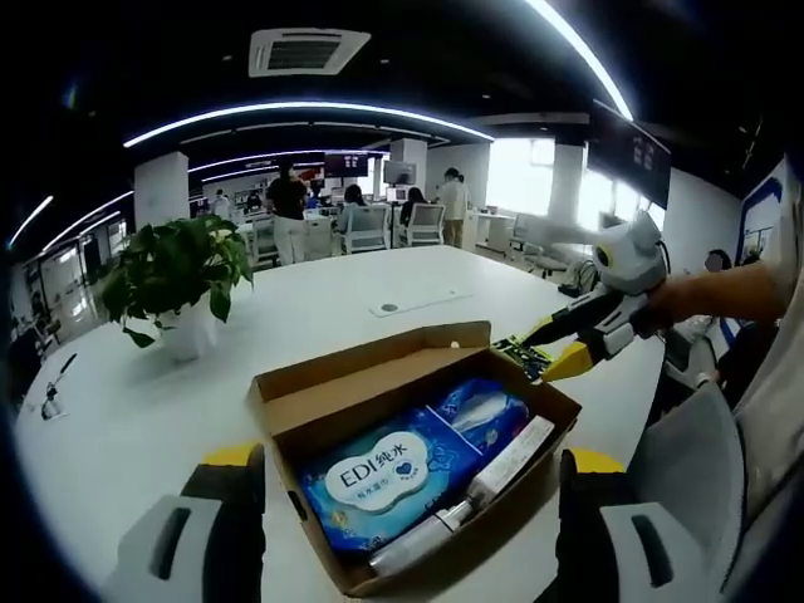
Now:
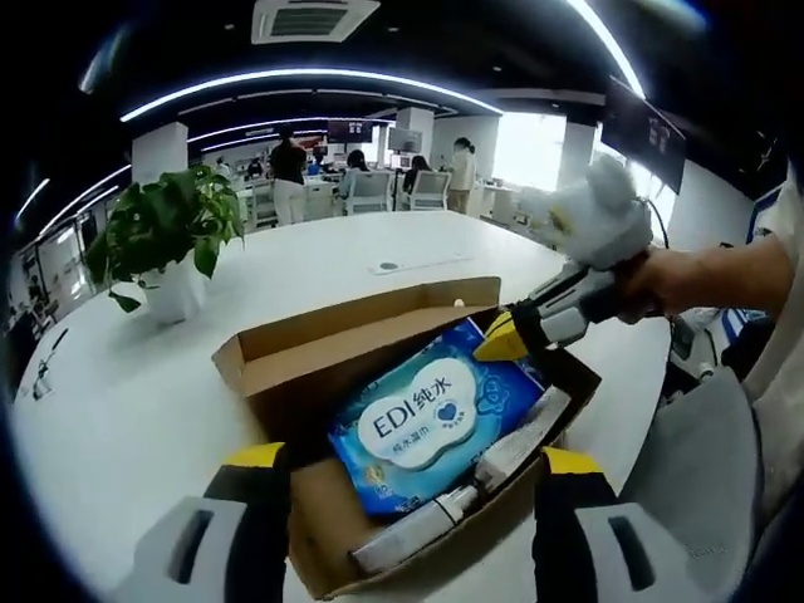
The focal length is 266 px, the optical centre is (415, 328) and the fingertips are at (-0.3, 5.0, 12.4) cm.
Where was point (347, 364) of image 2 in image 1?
[358, 407]
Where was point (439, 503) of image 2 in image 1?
[438, 517]
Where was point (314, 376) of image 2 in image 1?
[328, 418]
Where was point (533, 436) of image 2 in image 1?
[518, 460]
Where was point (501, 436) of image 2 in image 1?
[490, 461]
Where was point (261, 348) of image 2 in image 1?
[277, 390]
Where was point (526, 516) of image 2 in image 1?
[520, 528]
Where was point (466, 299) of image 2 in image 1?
[461, 341]
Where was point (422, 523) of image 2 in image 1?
[425, 533]
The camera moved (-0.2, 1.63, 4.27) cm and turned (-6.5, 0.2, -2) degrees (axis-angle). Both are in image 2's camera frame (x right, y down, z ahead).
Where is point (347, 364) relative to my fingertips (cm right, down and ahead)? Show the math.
Same point in image 1: (358, 407)
Lens distortion: small
Corrected for the turn = (358, 407) rotated by (6.5, -0.2, 2) degrees = (356, 373)
Shift in x = 356 − 347 = 9 px, too small to triangulate
Estimated depth ≈ 21.5 cm
Right of the camera ≈ -5.6 cm
Down from the camera ≈ 3.1 cm
From the fingertips = (right, down, depth) − fingertips = (-5.6, 3.1, 21.5) − (-0.3, 5.0, 12.4) = (-5.3, -1.9, 9.1) cm
Between the fingers? no
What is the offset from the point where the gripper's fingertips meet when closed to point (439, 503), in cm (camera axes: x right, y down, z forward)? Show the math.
Same point in image 1: (438, 517)
Lens distortion: too large to triangulate
Estimated depth ≈ 17.3 cm
Right of the camera ≈ 1.9 cm
Down from the camera ≈ 13.5 cm
From the fingertips = (right, down, depth) − fingertips = (1.9, 13.5, 17.3) − (-0.3, 5.0, 12.4) = (2.2, 8.5, 4.9) cm
Between the fingers? no
